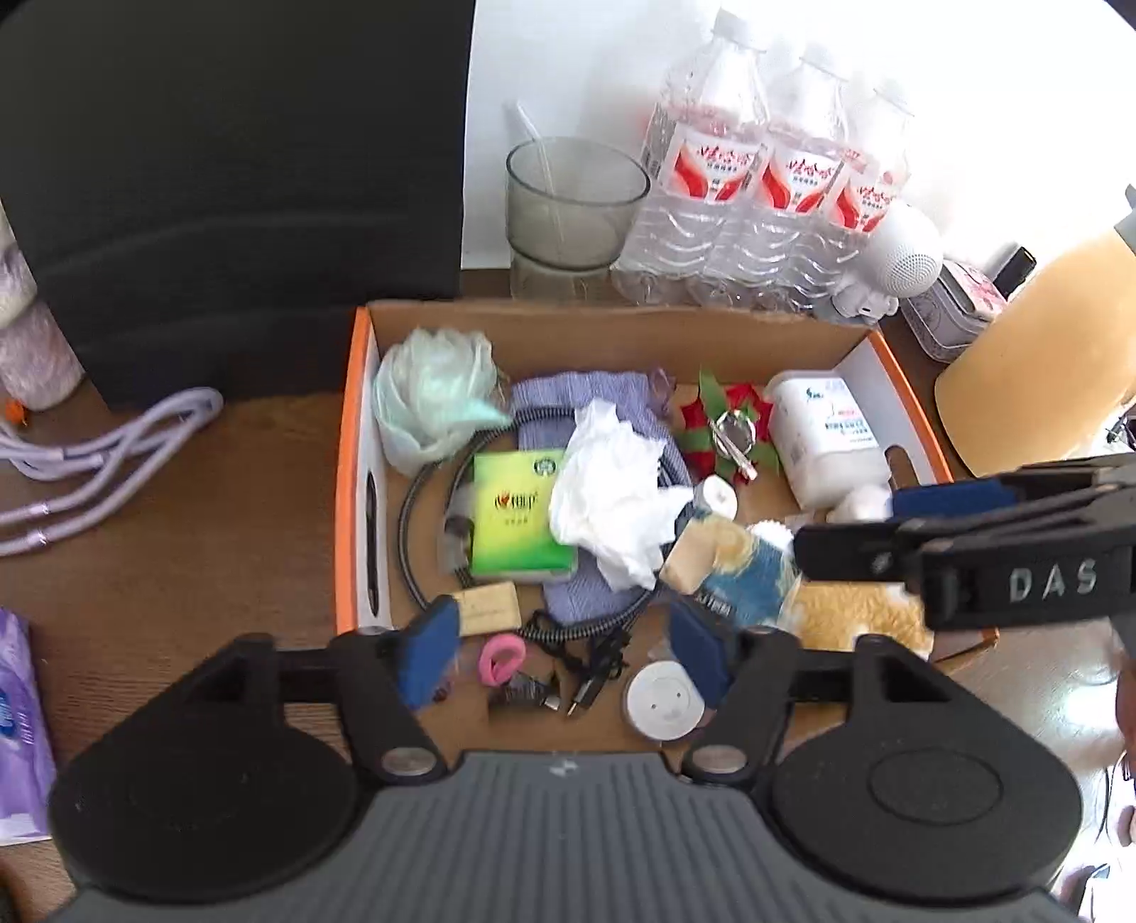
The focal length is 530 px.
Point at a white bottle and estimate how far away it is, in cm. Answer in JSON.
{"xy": [711, 113], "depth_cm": 23.4}
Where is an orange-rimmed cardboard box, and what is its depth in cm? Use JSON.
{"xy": [534, 338], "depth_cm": 27.8}
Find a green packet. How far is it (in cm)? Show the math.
Pixel: (515, 546)
Edge pixels: (523, 451), (523, 581)
Apparent size = 581 − 451 = 130 px
Physical size ≈ 6.6 cm
Depth = focal length × physical size ÷ apparent size = 530 × 6.6 ÷ 130 = 26.9 cm
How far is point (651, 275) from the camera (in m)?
0.34
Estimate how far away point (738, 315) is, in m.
0.29
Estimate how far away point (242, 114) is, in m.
0.14
